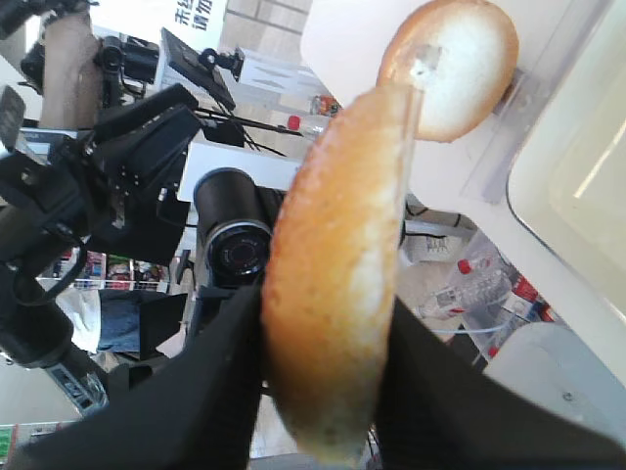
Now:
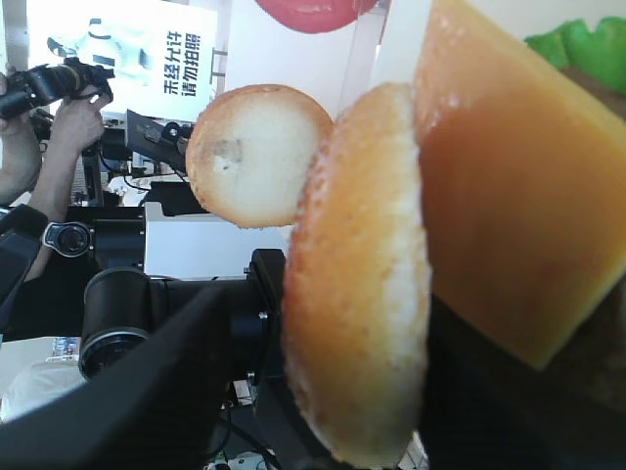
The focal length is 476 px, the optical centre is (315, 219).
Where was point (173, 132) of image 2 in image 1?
[211, 59]
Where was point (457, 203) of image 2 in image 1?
out of view
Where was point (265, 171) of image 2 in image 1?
[449, 84]
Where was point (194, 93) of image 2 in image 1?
[204, 27]
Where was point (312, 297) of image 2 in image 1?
moved
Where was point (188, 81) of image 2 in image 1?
[200, 14]
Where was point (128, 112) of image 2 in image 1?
[166, 31]
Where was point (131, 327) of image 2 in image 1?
[253, 219]
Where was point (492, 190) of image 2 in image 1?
out of view
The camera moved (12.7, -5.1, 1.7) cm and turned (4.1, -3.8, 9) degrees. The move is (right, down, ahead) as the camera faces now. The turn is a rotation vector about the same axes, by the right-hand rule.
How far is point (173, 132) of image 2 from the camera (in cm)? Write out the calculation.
Same point in image 1: (211, 59)
Lens distortion: small
With the camera's turn undone = (211, 59) rotated by (-4.1, 3.8, -9) degrees = (225, 113)
Parallax in x = 225 - 173 = 52 px
Pixels from centre = 225 - 315 = -90 px
Depth = (focal length * move right - pixels from centre * move ahead) / parallax = (476 * 12.7 - (-90) * 1.7) / 52 = (6045.2 - (-153)) / 52 = 6198.2 / 52 = 119.2 cm
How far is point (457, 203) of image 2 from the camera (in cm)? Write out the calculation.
Same point in image 1: out of view, so can't triangulate
Depth: about 13.2 cm
